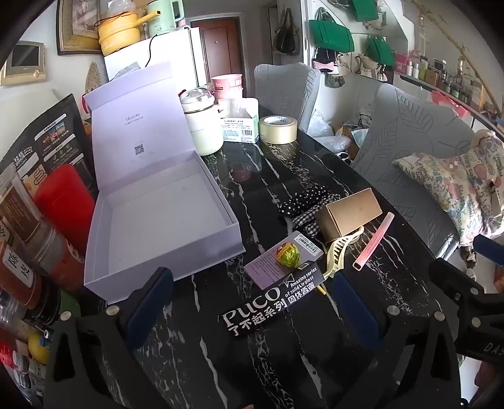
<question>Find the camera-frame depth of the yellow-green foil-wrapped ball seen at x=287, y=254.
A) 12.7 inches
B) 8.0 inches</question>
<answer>B</answer>
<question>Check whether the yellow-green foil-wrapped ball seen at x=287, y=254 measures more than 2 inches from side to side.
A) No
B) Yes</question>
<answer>A</answer>
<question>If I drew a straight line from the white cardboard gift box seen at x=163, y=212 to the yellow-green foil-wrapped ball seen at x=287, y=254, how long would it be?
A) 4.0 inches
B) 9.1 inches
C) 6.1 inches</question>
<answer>B</answer>
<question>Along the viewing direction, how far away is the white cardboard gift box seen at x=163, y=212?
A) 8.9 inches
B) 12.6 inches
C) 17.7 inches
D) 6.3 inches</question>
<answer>B</answer>
